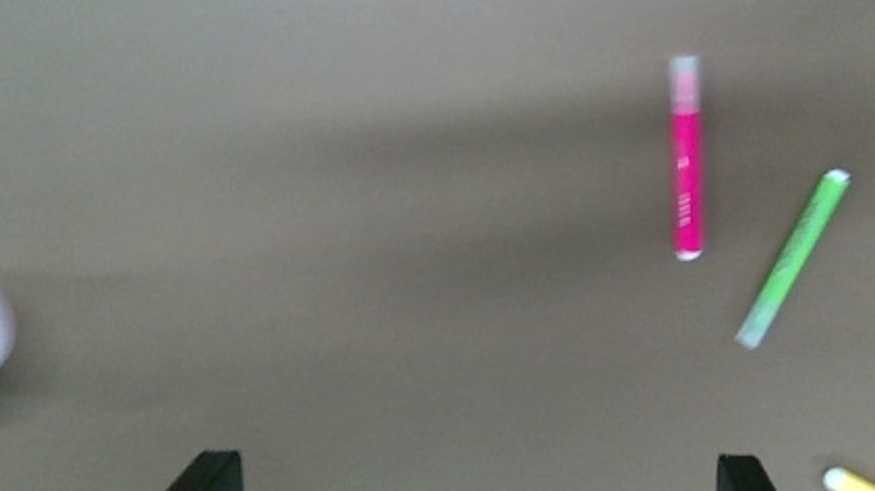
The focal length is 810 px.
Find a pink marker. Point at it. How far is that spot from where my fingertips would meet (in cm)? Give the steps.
Where the fingertips would meet: pixel (482, 472), depth ≈ 16.4 cm
Pink marker: pixel (685, 81), depth ≈ 50.1 cm
Forward = object depth − fingertip depth = 50.1 − 16.4 = 33.7 cm
Right of the fingertips ≈ 10.5 cm
Down from the fingertips ≈ -11.6 cm
Total distance = √(forward² + right² + down²) = √(33.7² + 10.5² + (-11.6)²) = 37.2 cm
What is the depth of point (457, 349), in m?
0.530
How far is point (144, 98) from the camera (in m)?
0.467
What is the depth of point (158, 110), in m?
0.470
